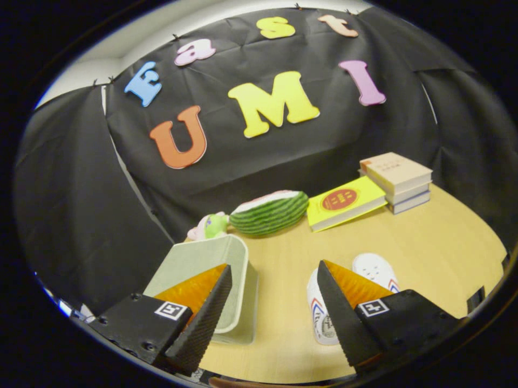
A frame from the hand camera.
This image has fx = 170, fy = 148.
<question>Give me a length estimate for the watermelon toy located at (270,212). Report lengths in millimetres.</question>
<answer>292</answer>
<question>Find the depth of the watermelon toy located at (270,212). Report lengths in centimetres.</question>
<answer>56.8</answer>
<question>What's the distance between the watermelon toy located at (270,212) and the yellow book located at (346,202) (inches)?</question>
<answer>10.2</answer>
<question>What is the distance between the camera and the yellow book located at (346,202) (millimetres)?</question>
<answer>557</answer>
